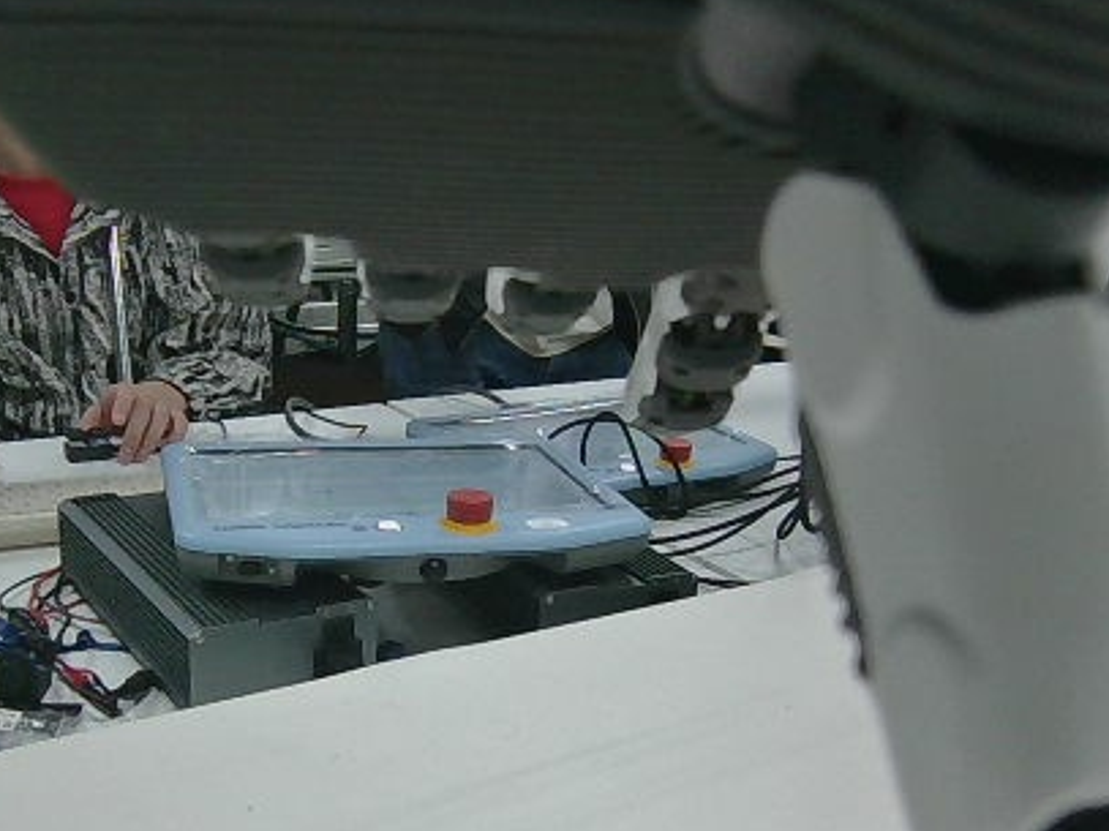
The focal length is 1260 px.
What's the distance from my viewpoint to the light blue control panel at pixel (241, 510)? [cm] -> 78.2 centimetres
